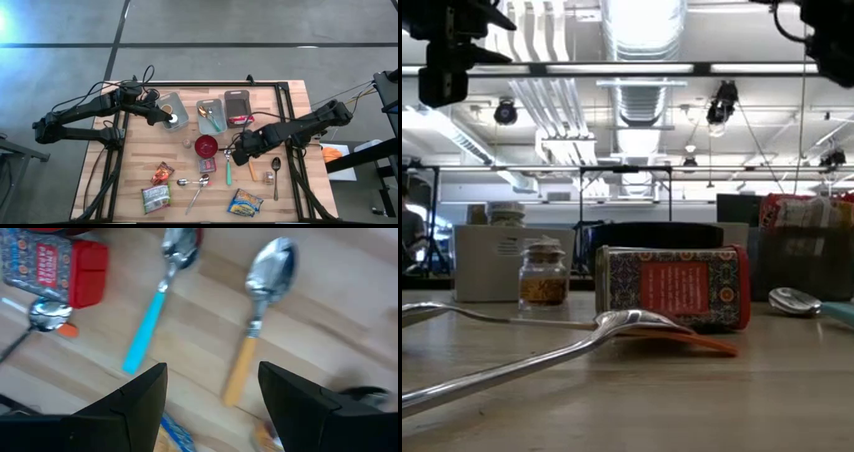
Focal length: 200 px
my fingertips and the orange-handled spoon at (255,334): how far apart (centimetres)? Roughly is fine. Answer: 12 centimeters
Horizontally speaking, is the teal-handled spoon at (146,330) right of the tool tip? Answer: no
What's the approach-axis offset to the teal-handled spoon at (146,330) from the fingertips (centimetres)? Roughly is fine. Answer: 13 centimeters
